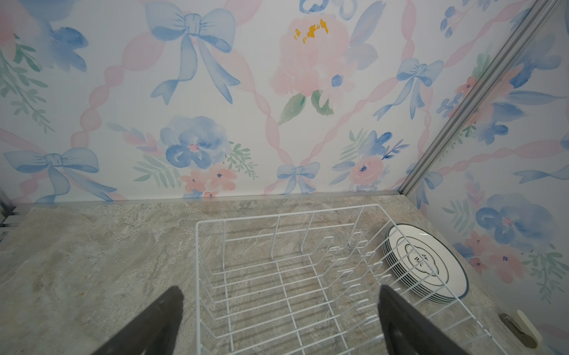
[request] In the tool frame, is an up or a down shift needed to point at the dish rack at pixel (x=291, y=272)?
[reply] down
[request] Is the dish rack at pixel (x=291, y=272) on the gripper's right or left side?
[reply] right
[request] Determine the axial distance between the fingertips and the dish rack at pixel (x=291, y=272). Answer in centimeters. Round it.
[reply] 26 centimeters
